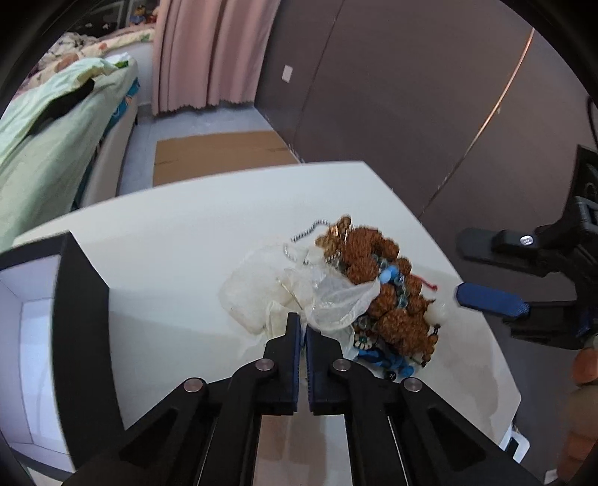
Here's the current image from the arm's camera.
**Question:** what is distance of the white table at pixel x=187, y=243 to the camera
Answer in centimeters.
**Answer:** Approximately 14.9cm

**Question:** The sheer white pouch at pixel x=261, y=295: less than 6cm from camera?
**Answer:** No

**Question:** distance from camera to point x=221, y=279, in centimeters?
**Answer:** Approximately 14.2cm

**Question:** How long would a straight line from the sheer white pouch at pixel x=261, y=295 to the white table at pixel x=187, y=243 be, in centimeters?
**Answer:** Approximately 6.7cm

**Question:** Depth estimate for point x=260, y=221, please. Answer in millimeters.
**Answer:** Approximately 178mm

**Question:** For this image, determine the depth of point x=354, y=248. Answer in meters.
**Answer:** Approximately 0.135m

